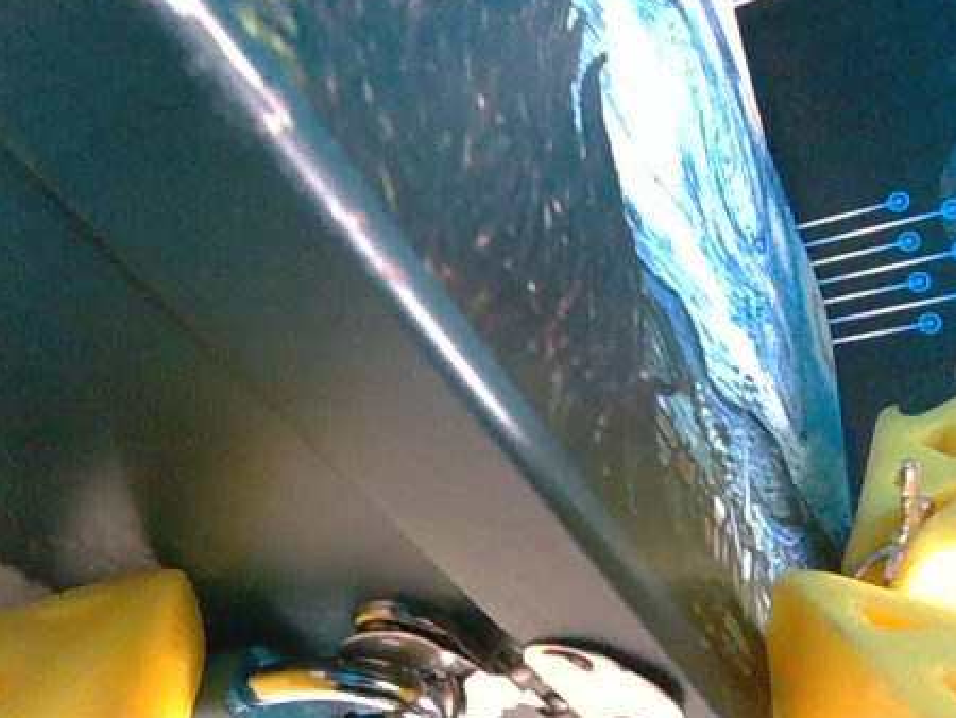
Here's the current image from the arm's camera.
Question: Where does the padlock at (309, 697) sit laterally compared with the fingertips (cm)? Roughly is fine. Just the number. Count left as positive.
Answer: +2

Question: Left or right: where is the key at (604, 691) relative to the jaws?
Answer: right

